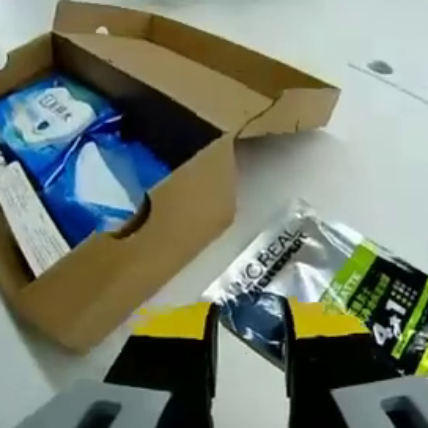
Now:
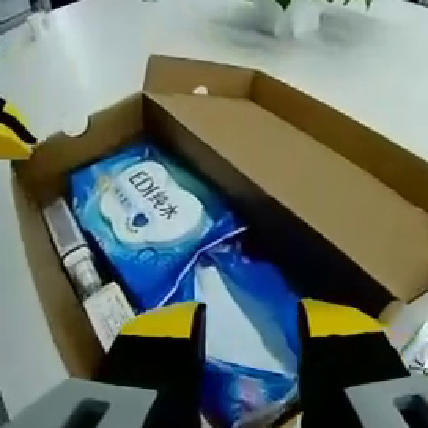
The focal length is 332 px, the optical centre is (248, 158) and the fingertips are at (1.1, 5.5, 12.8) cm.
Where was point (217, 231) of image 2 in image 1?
[100, 119]
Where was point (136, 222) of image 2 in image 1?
[40, 127]
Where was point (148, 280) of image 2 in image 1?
[44, 163]
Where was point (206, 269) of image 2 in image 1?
[86, 144]
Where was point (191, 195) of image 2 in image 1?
[85, 104]
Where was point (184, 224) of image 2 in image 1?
[77, 121]
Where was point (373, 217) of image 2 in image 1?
[231, 101]
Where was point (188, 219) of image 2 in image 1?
[79, 118]
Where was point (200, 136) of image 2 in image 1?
[92, 51]
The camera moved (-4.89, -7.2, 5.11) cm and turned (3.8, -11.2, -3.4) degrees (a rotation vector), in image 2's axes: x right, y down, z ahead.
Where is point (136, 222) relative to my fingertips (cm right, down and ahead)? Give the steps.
Same point in image 1: (40, 127)
Lens distortion: too large to triangulate
Estimated depth: about 25.3 cm
Right of the camera: about -9.1 cm
Down from the camera: about 5.2 cm
Offset = (right, down, depth) - fingertips = (-9.1, 5.2, 25.3) - (1.1, 5.5, 12.8) = (-10.2, -0.3, 12.5) cm
Between the fingers? no
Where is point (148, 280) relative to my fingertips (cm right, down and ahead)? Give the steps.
Same point in image 1: (44, 163)
Lens distortion: too large to triangulate
Estimated depth: about 20.9 cm
Right of the camera: about -6.8 cm
Down from the camera: about 8.4 cm
Offset = (right, down, depth) - fingertips = (-6.8, 8.4, 20.9) - (1.1, 5.5, 12.8) = (-7.9, 2.9, 8.1) cm
Between the fingers? no
